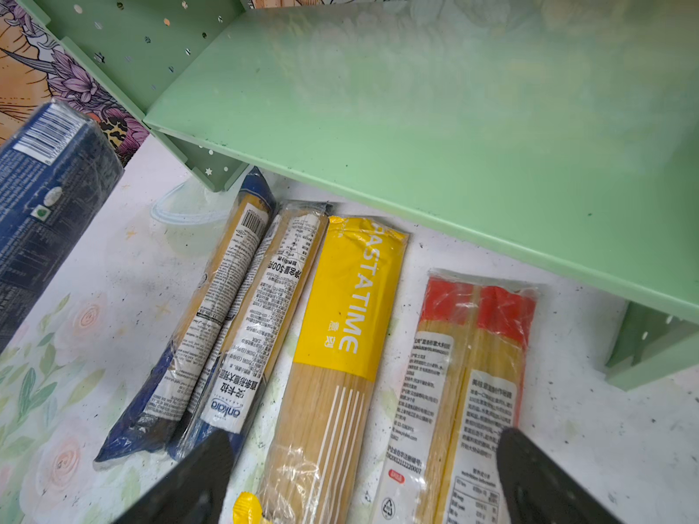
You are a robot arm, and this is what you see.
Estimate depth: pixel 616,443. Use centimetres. 18
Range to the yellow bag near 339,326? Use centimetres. 25
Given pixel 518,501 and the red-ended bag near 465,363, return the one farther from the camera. red-ended bag near 465,363
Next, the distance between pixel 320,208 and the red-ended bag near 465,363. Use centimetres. 22
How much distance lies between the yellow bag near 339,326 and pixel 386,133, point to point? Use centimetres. 15
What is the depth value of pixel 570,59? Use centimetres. 18
